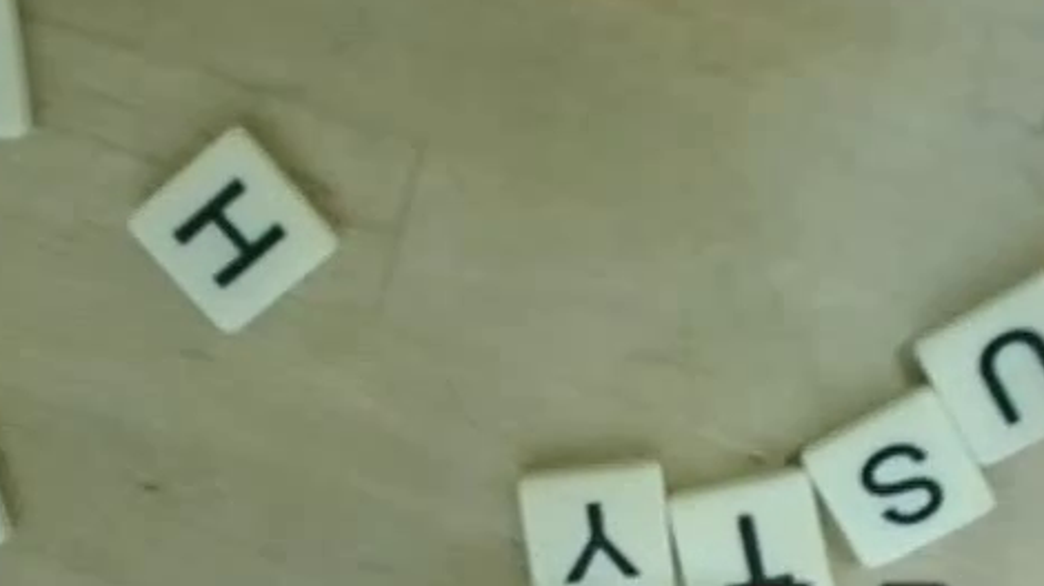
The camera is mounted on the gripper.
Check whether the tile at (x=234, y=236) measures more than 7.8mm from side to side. yes
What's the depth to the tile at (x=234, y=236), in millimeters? 200
